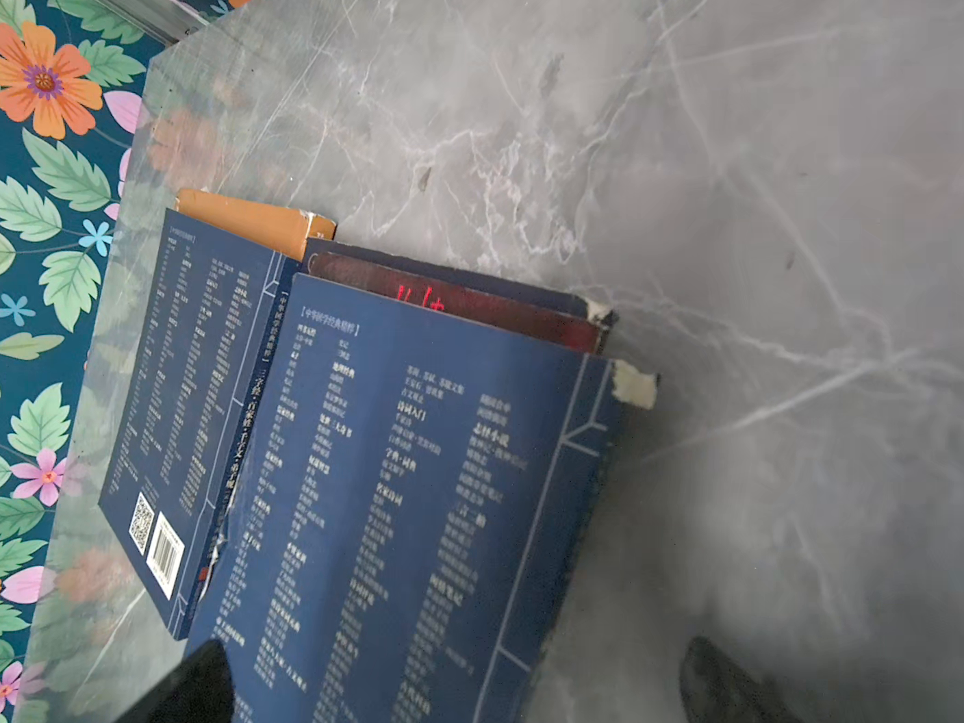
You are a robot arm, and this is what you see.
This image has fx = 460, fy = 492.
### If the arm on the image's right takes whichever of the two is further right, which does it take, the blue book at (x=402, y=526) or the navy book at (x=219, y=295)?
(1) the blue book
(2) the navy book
1

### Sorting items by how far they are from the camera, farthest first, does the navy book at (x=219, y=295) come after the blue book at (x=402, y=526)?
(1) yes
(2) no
2

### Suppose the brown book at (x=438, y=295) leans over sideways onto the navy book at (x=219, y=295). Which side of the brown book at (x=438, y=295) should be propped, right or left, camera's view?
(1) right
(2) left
2

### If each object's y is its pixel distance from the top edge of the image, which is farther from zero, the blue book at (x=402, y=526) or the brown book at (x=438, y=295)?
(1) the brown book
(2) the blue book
2

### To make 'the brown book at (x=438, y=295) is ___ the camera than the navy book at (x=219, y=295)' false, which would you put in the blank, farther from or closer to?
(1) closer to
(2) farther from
2

